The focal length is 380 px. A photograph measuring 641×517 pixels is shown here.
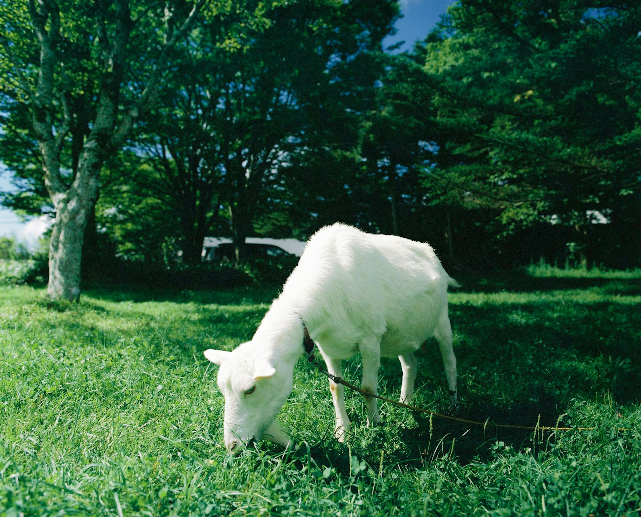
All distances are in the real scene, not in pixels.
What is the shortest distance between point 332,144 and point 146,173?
32.7 ft

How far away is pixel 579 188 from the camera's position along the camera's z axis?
32.7 ft

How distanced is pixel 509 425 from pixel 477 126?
7798 mm

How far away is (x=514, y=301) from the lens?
30.7 ft

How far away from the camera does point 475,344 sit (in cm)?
542

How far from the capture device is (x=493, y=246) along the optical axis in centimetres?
2188

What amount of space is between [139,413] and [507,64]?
10989 millimetres

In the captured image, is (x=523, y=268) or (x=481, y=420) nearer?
(x=481, y=420)

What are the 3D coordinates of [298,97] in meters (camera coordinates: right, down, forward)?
(-0.90, -6.46, 15.47)

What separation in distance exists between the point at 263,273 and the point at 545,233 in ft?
52.0

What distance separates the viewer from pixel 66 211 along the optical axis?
348 inches

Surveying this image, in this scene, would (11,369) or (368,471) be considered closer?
(368,471)

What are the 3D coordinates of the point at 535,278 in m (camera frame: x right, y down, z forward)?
(8.87, 0.84, 15.87)

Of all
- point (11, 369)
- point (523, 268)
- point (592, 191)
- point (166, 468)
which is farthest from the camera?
point (523, 268)

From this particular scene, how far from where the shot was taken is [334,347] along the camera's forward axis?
3.09m

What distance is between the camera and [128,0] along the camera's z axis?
31.1ft

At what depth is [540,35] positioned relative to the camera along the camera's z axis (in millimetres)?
8508

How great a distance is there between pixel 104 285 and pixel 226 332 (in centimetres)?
1106

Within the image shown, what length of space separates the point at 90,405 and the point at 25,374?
1053mm

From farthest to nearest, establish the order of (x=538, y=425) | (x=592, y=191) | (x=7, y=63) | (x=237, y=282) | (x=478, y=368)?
(x=237, y=282), (x=592, y=191), (x=7, y=63), (x=478, y=368), (x=538, y=425)

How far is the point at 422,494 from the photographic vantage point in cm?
220

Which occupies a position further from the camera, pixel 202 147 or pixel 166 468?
pixel 202 147

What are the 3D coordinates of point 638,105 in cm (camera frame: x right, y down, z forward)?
(589, -283, 712)
